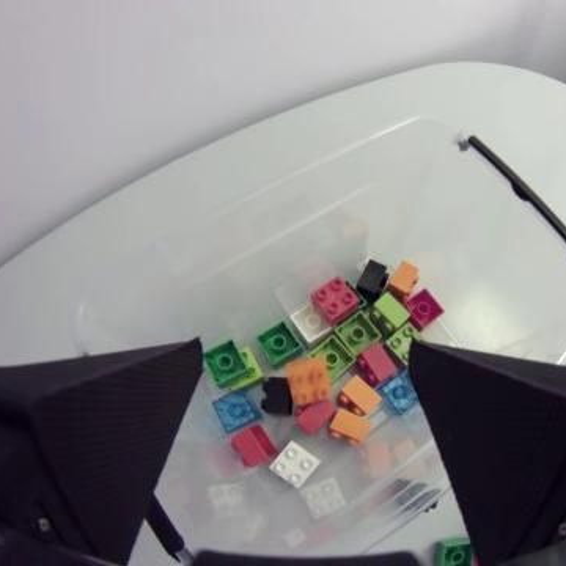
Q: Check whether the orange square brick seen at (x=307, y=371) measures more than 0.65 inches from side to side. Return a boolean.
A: True
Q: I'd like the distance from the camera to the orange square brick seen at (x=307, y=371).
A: 11.3 inches
